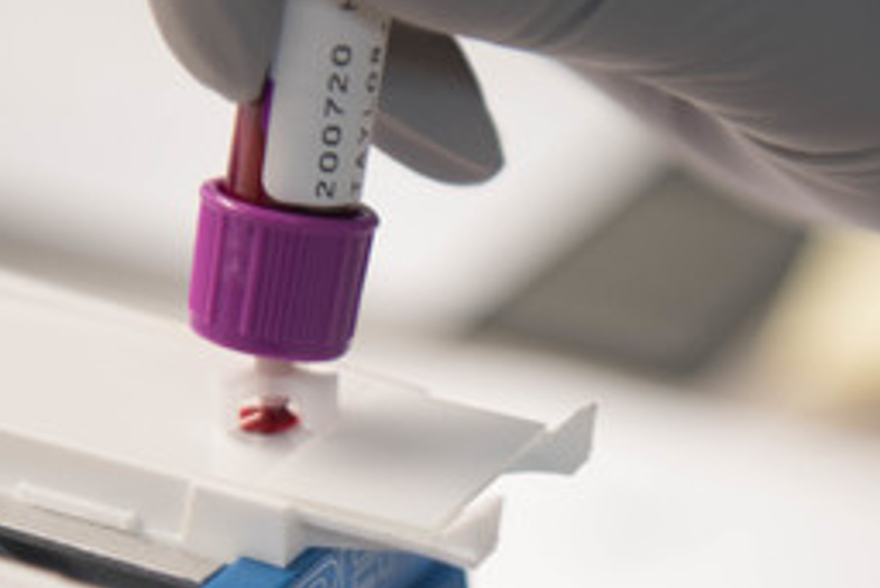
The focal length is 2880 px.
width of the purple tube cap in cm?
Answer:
1.6 centimetres
